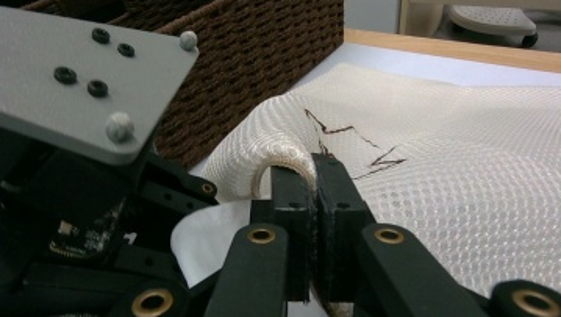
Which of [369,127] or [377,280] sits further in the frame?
[369,127]

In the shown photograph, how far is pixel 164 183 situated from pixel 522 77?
1.208ft

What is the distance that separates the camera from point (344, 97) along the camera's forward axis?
34.1 centimetres

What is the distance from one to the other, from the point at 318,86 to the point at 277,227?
1.002 feet

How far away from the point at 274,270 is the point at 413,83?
32.7 centimetres

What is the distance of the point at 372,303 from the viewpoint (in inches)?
2.77

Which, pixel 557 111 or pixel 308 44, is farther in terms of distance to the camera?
pixel 308 44

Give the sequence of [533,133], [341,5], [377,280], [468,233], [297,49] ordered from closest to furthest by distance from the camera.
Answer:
[377,280], [468,233], [533,133], [297,49], [341,5]

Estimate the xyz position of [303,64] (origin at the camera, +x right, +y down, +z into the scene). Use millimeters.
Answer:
(27, -109, 397)

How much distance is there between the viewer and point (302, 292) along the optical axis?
0.272 feet

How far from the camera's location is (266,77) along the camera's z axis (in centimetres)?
35.0

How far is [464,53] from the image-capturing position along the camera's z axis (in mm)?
417

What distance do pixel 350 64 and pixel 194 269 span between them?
1.080 feet

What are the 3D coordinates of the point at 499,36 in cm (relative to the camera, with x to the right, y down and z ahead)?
(101.8, -56.8, 159.2)

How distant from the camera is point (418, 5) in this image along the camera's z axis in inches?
56.87

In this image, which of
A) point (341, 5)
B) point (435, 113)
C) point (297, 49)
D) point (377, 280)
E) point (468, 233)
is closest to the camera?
point (377, 280)

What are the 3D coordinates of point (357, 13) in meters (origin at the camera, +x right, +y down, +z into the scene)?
(0.322, -0.614, 1.439)

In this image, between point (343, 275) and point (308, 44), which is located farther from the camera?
point (308, 44)

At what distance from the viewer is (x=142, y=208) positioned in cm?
14.2

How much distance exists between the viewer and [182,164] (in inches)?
11.65

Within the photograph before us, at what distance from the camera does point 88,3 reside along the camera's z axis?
16.51 inches

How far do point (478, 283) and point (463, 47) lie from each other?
367mm

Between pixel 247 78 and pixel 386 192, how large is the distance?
0.202 meters
